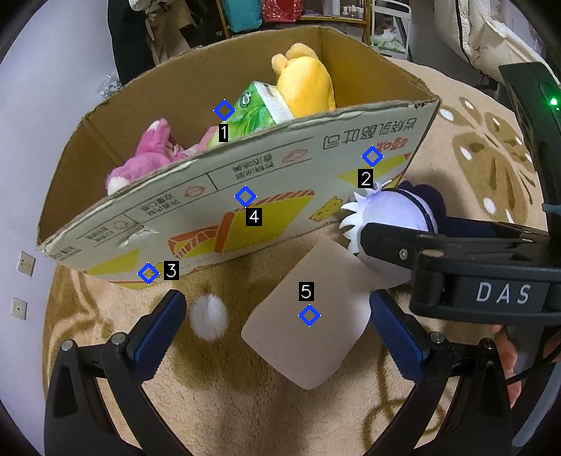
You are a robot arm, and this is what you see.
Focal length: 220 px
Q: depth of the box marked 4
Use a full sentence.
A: Relative to the camera, the box marked 4 sits at a depth of 9.8cm.
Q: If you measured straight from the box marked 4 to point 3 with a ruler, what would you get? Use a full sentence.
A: The segment joining the box marked 4 and point 3 has a length of 10.0cm.
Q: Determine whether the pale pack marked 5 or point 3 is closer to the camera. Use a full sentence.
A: Measured from the camera, the closer of the pale pack marked 5 and point 3 is the pale pack marked 5.
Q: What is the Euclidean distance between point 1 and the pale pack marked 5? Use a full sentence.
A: The distance from point 1 to the pale pack marked 5 is 19.9cm.
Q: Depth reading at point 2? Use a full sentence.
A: The distance from the camera to point 2 is 10.3cm.
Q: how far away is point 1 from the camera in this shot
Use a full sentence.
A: The z-distance from the camera to point 1 is 19.1cm.
